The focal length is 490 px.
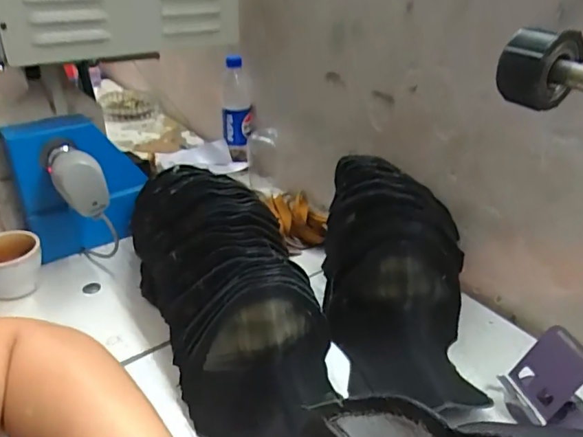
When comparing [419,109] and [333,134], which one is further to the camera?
[333,134]

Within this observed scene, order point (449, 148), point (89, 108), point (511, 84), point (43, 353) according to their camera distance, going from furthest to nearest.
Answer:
point (89, 108) → point (449, 148) → point (43, 353) → point (511, 84)

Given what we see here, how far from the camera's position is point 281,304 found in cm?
46.0

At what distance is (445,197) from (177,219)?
34.7cm

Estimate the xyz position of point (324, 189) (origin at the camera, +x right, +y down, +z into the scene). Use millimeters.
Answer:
(62, -54, 906)

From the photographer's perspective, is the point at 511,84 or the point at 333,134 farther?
the point at 333,134

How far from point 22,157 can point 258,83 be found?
42.4 centimetres

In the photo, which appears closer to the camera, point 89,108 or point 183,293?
point 183,293

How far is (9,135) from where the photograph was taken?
25.69 inches

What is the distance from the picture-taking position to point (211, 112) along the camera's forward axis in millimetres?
1025

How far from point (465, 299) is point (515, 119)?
243 mm

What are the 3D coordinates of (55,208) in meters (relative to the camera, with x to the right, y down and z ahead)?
(-0.326, -0.014, 0.675)

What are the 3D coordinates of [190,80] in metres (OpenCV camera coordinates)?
(-0.182, -0.248, 0.876)

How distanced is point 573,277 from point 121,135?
1006 mm

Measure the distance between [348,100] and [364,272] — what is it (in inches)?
12.12

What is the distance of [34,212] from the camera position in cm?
68.4

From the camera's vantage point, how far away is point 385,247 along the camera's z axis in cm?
53.1

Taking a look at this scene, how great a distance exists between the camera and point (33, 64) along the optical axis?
22.56 inches

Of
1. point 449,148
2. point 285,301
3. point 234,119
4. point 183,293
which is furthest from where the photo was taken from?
point 234,119

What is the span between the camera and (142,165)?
785mm

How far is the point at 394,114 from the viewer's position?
2.125 feet

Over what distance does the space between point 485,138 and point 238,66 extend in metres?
0.477

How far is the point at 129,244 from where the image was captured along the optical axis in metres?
0.783
